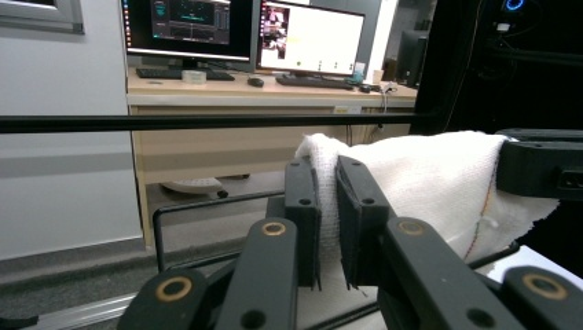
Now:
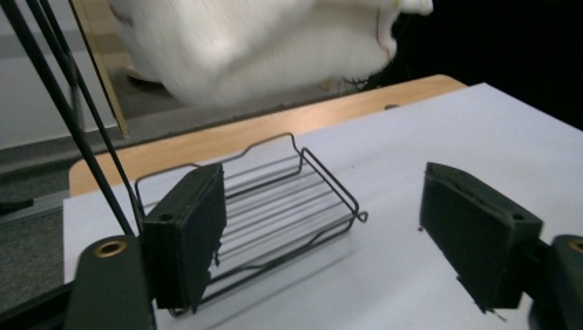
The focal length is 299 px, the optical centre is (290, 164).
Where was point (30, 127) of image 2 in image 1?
[61, 235]
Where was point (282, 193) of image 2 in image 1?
out of view
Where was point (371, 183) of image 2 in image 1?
out of view
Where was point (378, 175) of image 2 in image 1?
out of view
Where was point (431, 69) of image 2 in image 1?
hidden
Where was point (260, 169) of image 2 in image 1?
out of view
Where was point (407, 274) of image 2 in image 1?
out of view
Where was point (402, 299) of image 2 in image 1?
out of view
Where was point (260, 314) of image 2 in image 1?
out of view
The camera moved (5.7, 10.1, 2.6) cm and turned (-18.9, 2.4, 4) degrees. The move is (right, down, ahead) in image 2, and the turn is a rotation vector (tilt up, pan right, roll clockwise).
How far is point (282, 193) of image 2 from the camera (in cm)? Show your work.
In image 1: out of view, so can't triangulate
Depth ~ 37.4 cm
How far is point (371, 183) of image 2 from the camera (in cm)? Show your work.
In image 1: out of view, so can't triangulate
Depth ~ 40.1 cm
